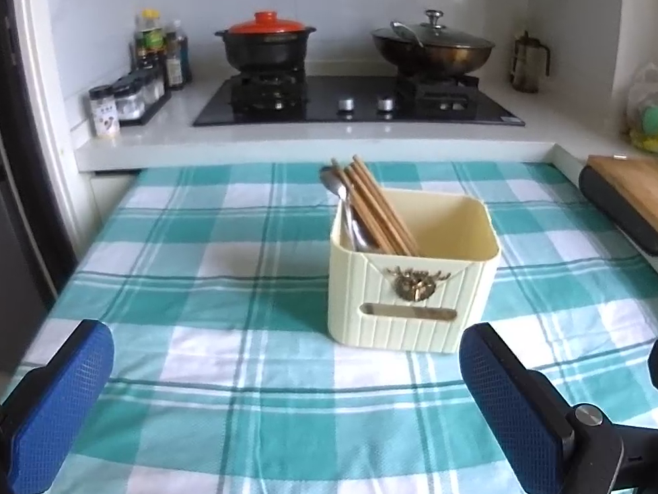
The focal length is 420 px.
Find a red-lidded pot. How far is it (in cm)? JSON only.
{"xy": [270, 42], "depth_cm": 91.0}
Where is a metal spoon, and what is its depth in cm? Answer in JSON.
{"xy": [330, 178], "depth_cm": 45.0}
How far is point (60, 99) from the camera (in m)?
0.733
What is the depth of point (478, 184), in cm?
70.9
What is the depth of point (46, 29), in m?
0.651
